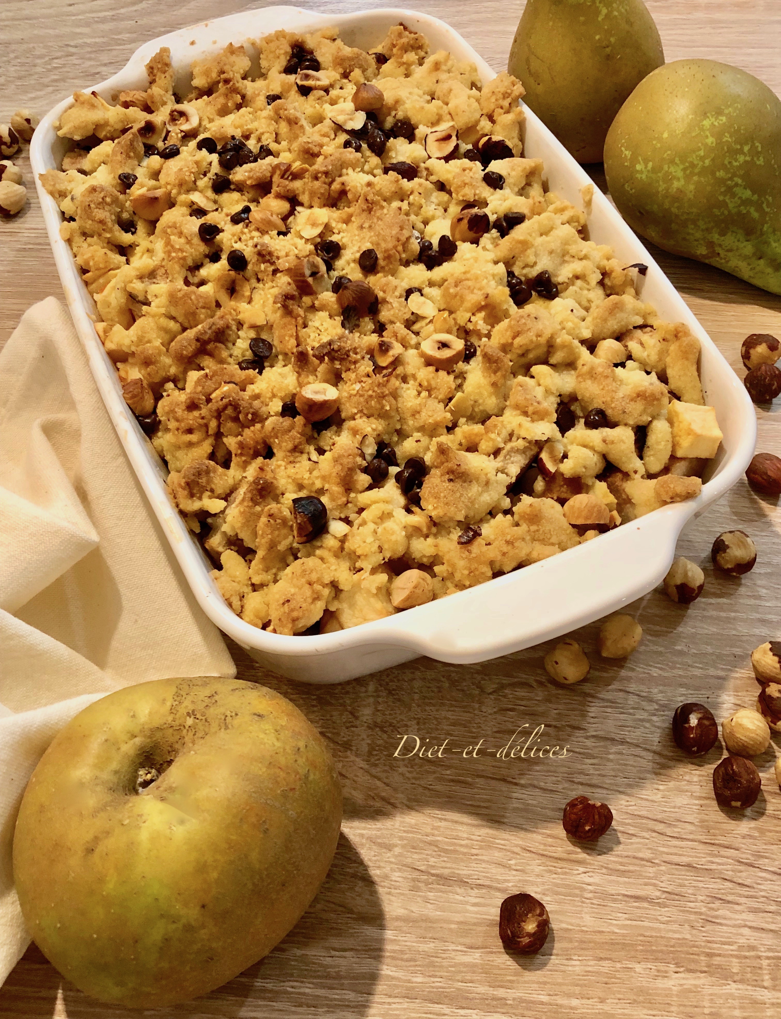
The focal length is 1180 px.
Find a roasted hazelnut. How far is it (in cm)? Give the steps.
Location: (523, 923)
Edge pixels: (518, 893), (528, 954)
Span in pixels = sqrt((528 - 518)^2 + (954 - 893)^2) = 62 px
Actual span ≈ 1.7 cm
Distance from the camera = focal length * actual span / span in pixels = 1180 * 1.7 / 62 = 32.4 cm
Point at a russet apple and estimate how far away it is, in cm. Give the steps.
Location: (175, 836)
Edge pixels: (53, 962), (297, 711)
Span in pixels = sqrt((297 - 53)^2 + (962 - 711)^2) = 350 px
Actual span ≈ 9.1 cm
Distance from the camera = focal length * actual span / span in pixels = 1180 * 9.1 / 350 = 30.7 cm
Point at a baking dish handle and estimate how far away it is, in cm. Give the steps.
Location: (549, 594)
Edge pixels: (405, 646), (695, 509)
Span in pixels = sqrt((695 - 405)^2 + (646 - 509)^2) = 321 px
Actual span ≈ 8.7 cm
Distance from the camera = focal length * actual span / span in pixels = 1180 * 8.7 / 321 = 32.0 cm
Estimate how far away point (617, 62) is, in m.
0.44
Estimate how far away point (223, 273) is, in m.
0.39
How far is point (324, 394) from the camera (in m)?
0.36
